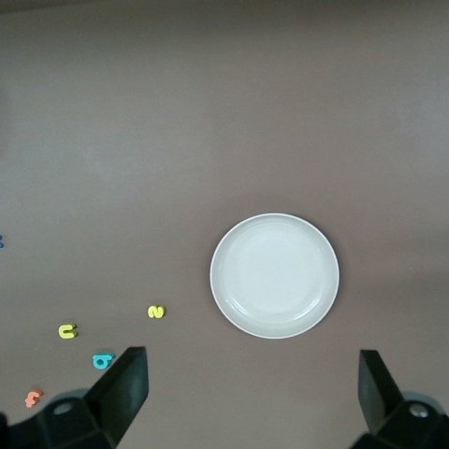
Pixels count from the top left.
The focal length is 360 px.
Ignoring left-right and up-down, how far ahead of the fingers along the tool axis is the plate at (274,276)? Give it in mm. Reply in plain English.
The plate: 407 mm.
Tell me the sideways offset of the plate relative to the end effector. Give it in mm. Reply in plain English.
Probably 6 mm to the right.
